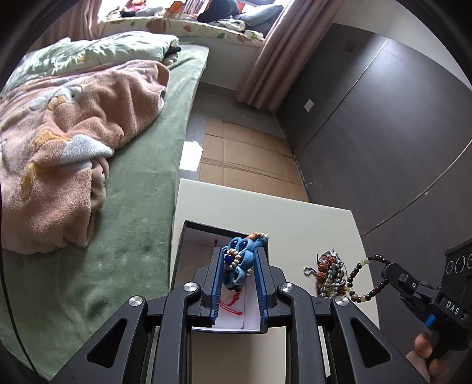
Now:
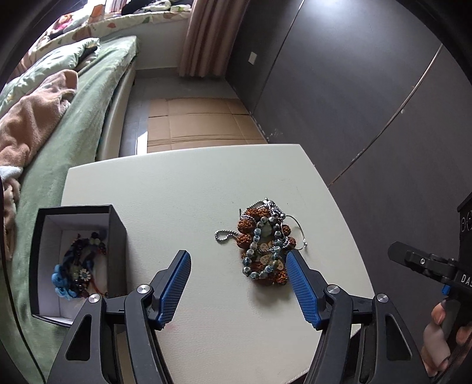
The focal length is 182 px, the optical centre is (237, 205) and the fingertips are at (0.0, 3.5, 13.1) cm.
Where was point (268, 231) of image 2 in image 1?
[334, 272]
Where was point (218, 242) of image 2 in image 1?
[305, 275]
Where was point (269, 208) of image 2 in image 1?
[336, 258]
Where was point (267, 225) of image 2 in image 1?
[334, 268]
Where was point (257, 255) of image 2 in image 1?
[327, 287]
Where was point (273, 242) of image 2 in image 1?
[335, 280]
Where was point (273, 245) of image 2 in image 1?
[334, 282]
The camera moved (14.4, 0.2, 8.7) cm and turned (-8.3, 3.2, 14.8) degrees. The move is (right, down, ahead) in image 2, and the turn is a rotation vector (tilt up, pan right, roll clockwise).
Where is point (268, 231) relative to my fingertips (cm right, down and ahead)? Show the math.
In image 1: (334, 272)
Lens distortion: too large to triangulate
Estimated depth ≈ 21.7 cm
Right of the camera = (x − centre x) × depth ÷ focal length = (268 − 237) × 21.7 ÷ 182 = 3.7 cm
Down from the camera = (y − centre y) × depth ÷ focal length = (231 − 205) × 21.7 ÷ 182 = 3.1 cm
Offset = (right, down, depth) − fingertips = (3.7, 3.1, 21.7) − (0.0, 3.5, 13.1) = (3.7, -0.4, 8.6) cm
If I closed now, would that point be between the fingertips? no
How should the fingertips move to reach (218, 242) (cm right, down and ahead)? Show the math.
In image 1: (305, 275)
Lens distortion: too large to triangulate
Estimated depth ≈ 21.2 cm
Right of the camera = (x − centre x) × depth ÷ focal length = (218 − 237) × 21.2 ÷ 182 = -2.2 cm
Down from the camera = (y − centre y) × depth ÷ focal length = (242 − 205) × 21.2 ÷ 182 = 4.3 cm
Offset = (right, down, depth) − fingertips = (-2.2, 4.3, 21.2) − (0.0, 3.5, 13.1) = (-2.2, 0.8, 8.1) cm
If I closed now, would that point be between the fingertips? no
